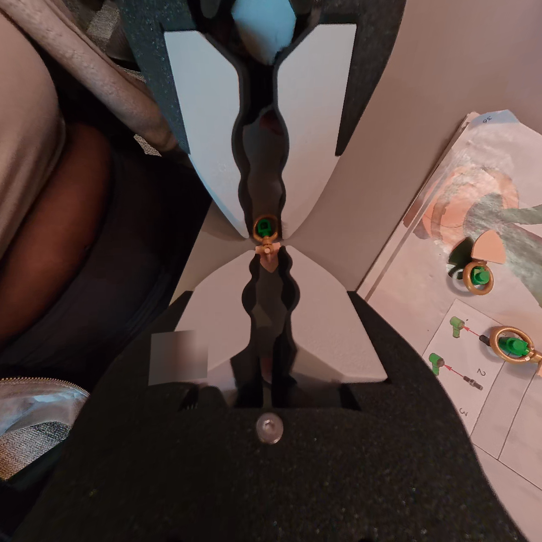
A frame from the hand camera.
depth from camera for the point at x=266, y=201
(1) 4.8 cm
(2) 8.5 cm
(3) 26.7 cm
(4) 15.1 cm
4
how far away is the point at x=455, y=287 from the camera in this shot
(1) 9.1 cm
(2) 18.9 cm
(3) 13.1 cm
(4) 6.3 cm
3
Along the viewing direction, how far away is the point at x=536, y=186?
(1) 13.3 cm
(2) 9.5 cm
1
How much further from the camera does the point at x=51, y=287 appear to be than the point at x=295, y=151?
(1) 5.5 cm
(2) 8.4 cm
(3) 2.4 cm
(4) 3.6 cm
2
How far does the point at x=384, y=254 lie from the point of view of this shot?
(1) 28.4 cm
(2) 13.8 cm
2
